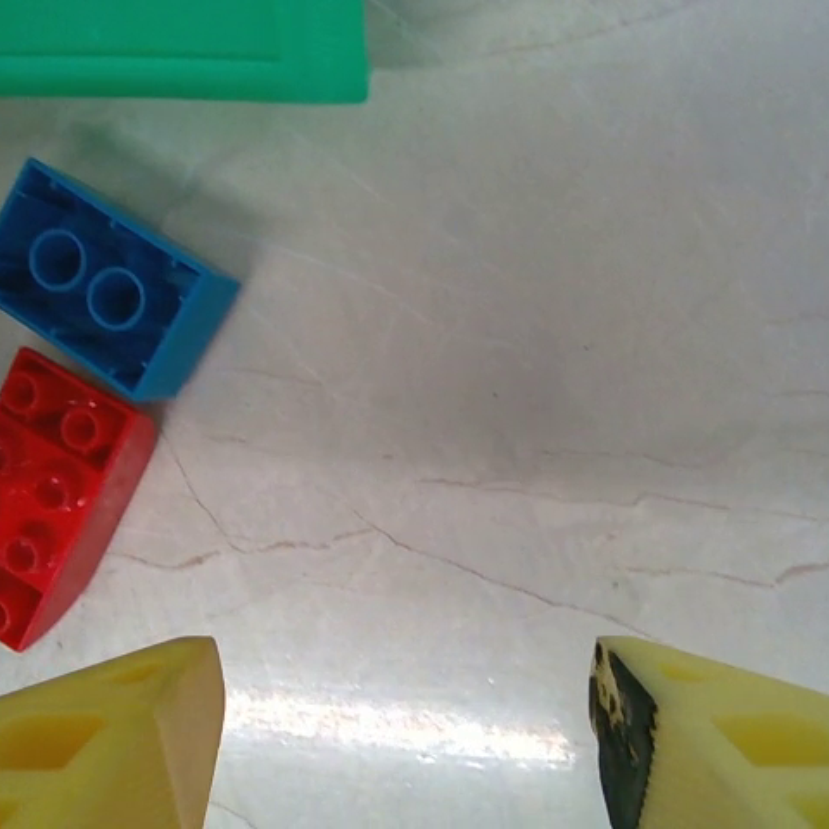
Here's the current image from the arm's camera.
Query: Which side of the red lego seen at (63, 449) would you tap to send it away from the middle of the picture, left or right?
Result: Right.
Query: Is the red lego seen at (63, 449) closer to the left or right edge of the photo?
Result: Left.
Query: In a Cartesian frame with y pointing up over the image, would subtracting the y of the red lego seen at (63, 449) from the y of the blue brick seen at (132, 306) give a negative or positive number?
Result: Positive.
